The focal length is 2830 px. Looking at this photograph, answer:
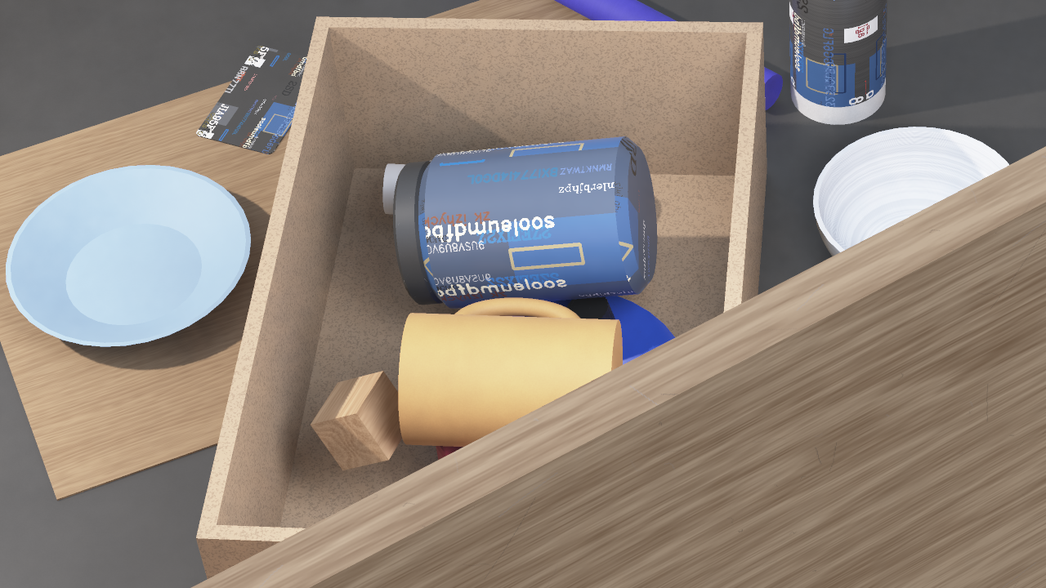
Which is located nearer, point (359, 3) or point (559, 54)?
point (559, 54)

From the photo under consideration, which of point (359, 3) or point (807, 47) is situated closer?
point (807, 47)

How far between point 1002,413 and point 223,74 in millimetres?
914

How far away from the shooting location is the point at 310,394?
1.61 meters

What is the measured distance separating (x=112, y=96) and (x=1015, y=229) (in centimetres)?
98.5

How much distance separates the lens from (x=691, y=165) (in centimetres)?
169.5

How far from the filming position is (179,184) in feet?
5.61

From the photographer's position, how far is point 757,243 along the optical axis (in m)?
1.62

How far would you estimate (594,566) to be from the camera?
904 mm

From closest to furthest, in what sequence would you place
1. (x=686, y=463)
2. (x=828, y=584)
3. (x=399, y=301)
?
(x=686, y=463)
(x=828, y=584)
(x=399, y=301)

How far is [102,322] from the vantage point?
1659 mm

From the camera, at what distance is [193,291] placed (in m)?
1.67

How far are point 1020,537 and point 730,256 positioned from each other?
1.546 feet

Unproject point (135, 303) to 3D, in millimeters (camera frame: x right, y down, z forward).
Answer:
(-229, 6, 1667)

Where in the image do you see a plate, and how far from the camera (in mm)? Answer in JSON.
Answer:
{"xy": [127, 256], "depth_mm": 1693}

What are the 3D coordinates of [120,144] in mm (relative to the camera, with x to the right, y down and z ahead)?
(-251, -94, 1764)

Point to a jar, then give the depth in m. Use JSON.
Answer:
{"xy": [526, 223], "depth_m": 1.540}

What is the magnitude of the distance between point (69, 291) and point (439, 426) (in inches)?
12.39

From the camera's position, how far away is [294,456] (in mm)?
1580
